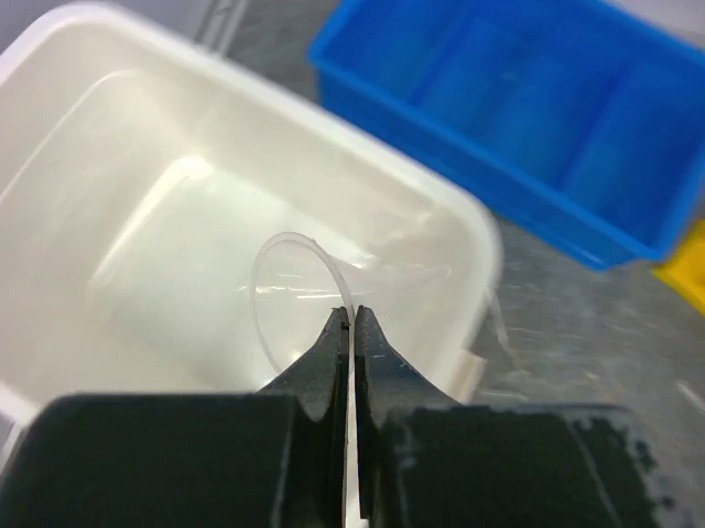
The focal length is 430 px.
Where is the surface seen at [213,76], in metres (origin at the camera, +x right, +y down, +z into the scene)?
(-0.093, -0.120, 0.272)

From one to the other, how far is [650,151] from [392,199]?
1.108 feet

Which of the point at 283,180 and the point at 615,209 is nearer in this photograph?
the point at 283,180

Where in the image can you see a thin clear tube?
[322, 252]

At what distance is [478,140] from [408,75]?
10.5cm

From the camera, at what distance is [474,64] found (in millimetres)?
465

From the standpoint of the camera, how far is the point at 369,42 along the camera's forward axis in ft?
1.502

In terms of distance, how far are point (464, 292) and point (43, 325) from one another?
0.356 meters

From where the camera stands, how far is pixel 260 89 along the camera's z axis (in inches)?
10.45

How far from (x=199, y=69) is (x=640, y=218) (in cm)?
39.7

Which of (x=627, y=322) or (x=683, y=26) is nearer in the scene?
(x=627, y=322)

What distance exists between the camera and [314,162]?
307 mm

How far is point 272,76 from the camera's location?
0.466 meters

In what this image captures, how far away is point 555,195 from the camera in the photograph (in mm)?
354

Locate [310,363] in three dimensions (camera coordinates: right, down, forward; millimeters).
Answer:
(-11, 22, 97)

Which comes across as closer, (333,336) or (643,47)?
(333,336)

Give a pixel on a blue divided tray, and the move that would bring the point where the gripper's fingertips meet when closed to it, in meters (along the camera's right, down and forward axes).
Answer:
(530, 122), offset (0.183, -0.171, 0.305)

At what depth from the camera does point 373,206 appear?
315mm

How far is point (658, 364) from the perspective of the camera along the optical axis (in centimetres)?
41.3
